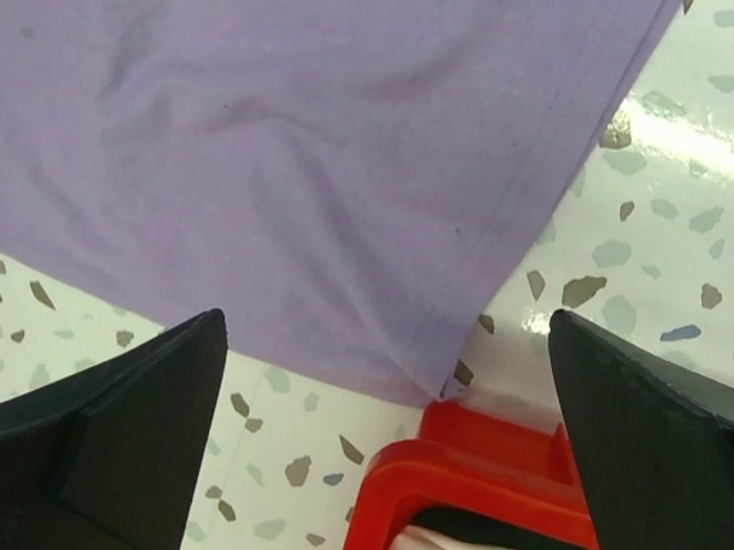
[INFO] side shift to align with the purple fabric t-shirt at (305,120): 0.037 meters to the left.
[INFO] viewer distance to the purple fabric t-shirt at (305,120): 0.246 meters.
